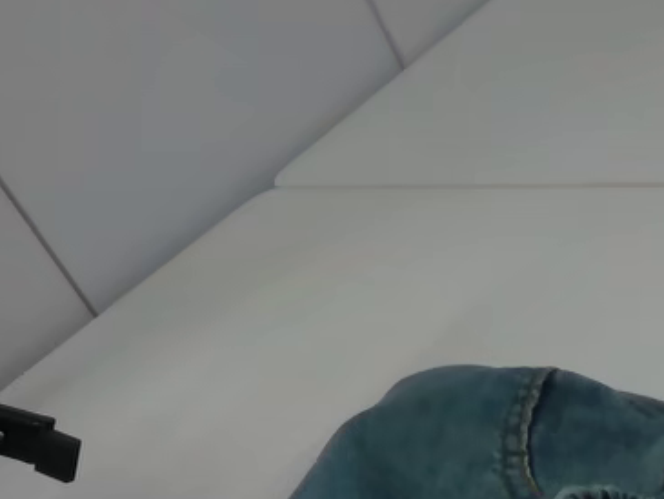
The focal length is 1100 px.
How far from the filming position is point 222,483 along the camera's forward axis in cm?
59.7

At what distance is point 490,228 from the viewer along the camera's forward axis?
2.302 feet

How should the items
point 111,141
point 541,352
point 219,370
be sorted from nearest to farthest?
point 541,352 → point 219,370 → point 111,141

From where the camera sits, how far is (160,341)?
2.705 ft

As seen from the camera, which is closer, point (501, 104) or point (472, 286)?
point (472, 286)

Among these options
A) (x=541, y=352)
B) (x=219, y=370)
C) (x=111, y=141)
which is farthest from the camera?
(x=111, y=141)

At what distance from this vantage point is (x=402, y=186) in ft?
2.755

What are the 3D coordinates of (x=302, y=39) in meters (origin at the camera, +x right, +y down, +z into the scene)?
(-0.027, -0.193, 1.032)

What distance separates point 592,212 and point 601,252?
4.9cm

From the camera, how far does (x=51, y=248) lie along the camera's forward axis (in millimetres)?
929

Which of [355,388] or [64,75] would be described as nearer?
[355,388]

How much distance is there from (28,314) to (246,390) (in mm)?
320

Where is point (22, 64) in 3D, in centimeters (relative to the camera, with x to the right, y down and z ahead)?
(-25.0, -14.9, 89.4)

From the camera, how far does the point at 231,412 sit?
66.5 centimetres

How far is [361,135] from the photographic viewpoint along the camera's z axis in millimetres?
998

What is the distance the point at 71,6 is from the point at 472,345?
49.6 centimetres

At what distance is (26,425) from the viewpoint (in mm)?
484

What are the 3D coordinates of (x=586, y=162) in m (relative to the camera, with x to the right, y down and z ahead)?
(0.159, -0.054, 0.709)

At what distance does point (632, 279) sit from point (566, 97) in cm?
28.0

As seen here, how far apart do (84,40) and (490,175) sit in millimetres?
368

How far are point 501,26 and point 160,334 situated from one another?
44.3 cm

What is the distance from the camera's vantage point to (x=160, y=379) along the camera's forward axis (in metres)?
0.763

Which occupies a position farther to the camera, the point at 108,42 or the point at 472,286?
the point at 108,42
